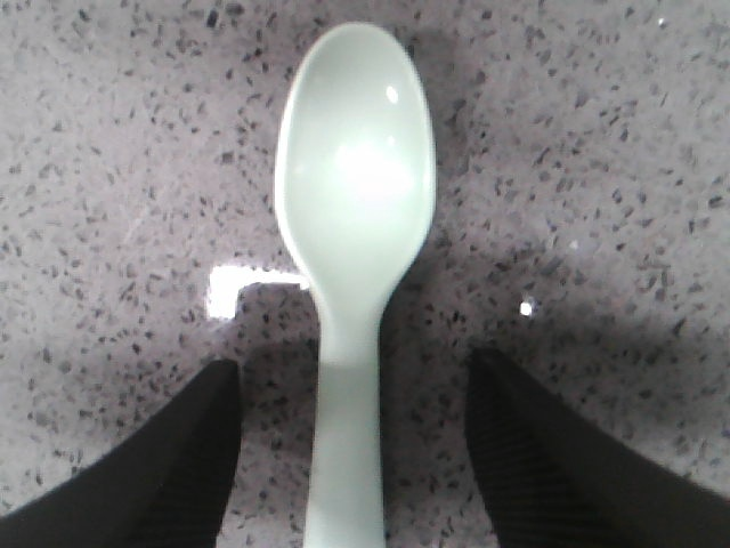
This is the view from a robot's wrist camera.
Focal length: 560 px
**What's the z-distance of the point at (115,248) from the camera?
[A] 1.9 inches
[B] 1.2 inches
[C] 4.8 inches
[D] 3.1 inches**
[C]

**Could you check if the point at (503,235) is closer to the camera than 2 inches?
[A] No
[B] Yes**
[A]

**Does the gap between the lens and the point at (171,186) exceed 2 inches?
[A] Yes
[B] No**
[A]

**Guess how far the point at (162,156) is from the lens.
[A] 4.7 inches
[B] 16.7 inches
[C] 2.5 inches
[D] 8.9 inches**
[A]

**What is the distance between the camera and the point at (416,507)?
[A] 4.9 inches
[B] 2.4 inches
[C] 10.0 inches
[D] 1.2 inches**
[A]

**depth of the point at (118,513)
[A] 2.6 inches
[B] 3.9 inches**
[A]

